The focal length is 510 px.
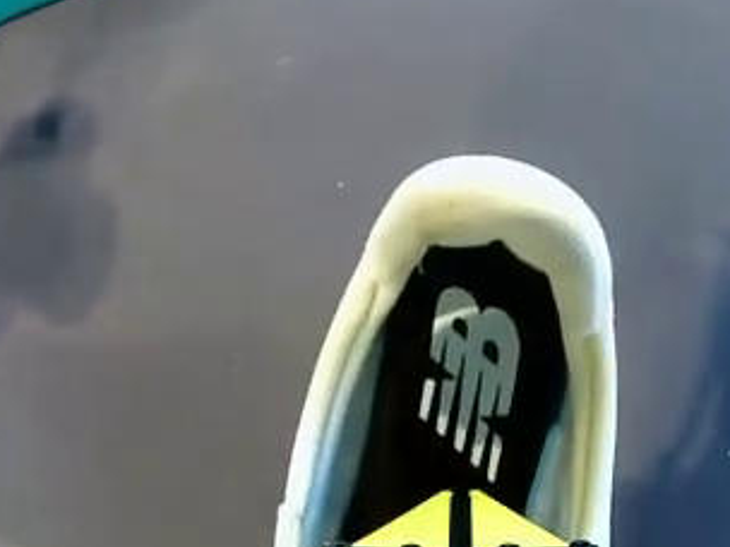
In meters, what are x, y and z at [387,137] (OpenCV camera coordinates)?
(0.009, -0.060, 0.219)

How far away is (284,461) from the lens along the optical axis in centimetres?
19.3

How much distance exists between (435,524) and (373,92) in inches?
7.56

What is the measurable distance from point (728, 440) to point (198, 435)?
22.7 cm

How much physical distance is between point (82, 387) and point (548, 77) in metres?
0.267

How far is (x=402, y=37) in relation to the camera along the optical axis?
0.232 meters

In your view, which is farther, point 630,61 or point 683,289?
point 630,61

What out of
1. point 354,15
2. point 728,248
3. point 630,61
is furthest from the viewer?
point 354,15

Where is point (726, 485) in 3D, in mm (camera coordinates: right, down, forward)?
(149, 90, 159)

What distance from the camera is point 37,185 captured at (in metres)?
0.253

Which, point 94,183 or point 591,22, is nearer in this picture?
point 591,22

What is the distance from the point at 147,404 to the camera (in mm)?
209

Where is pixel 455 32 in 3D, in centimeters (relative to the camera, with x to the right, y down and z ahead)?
(4.0, -12.1, 22.9)

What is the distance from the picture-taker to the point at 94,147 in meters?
0.249

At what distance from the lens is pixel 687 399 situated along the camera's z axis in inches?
6.74

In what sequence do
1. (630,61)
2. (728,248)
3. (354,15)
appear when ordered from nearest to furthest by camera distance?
(728,248) → (630,61) → (354,15)

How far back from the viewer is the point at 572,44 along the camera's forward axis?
0.218 m

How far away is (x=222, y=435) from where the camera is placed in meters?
0.200

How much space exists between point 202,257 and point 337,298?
66 mm

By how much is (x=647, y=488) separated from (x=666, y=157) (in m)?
0.148

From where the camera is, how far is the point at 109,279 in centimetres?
22.7

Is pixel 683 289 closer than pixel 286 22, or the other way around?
pixel 683 289

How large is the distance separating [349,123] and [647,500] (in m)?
0.208
